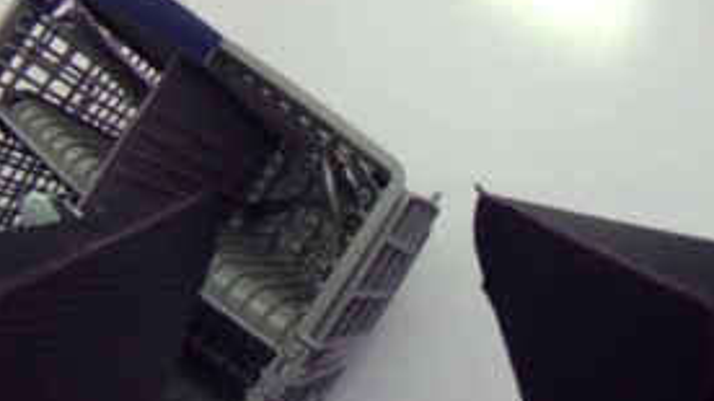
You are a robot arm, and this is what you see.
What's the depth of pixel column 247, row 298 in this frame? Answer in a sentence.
The camera's distance to pixel column 247, row 298 comes out to 17.6 centimetres.

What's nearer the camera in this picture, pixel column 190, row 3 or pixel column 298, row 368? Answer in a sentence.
Between pixel column 190, row 3 and pixel column 298, row 368, the one closer to the camera is pixel column 298, row 368.

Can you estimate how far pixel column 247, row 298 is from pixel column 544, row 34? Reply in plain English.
Straight-line distance, pixel column 544, row 34 to pixel column 247, row 298: 18.6 centimetres.

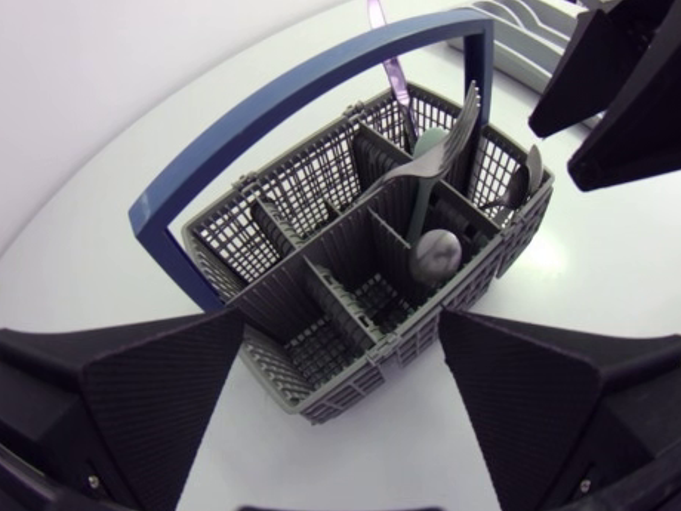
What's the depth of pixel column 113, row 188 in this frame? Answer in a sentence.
The camera's distance to pixel column 113, row 188 comes out to 44.4 centimetres.

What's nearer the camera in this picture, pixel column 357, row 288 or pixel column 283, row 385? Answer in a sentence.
Between pixel column 357, row 288 and pixel column 283, row 385, the one closer to the camera is pixel column 283, row 385.

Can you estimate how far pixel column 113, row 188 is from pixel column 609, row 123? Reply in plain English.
Straight-line distance, pixel column 609, row 123 to pixel column 113, row 188: 58.6 centimetres.

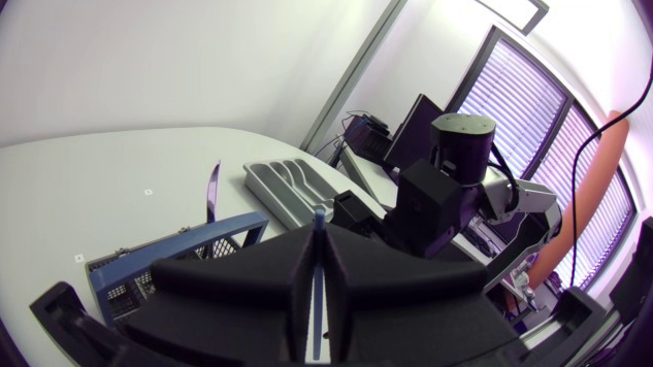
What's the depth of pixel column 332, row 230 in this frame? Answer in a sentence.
The camera's distance to pixel column 332, row 230 comes out to 9.1 centimetres.

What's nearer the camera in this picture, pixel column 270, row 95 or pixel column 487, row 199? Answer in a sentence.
Between pixel column 270, row 95 and pixel column 487, row 199, the one closer to the camera is pixel column 487, row 199.

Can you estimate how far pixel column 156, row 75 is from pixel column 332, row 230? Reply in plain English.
Straight-line distance, pixel column 332, row 230 to pixel column 156, row 75: 69.8 centimetres.

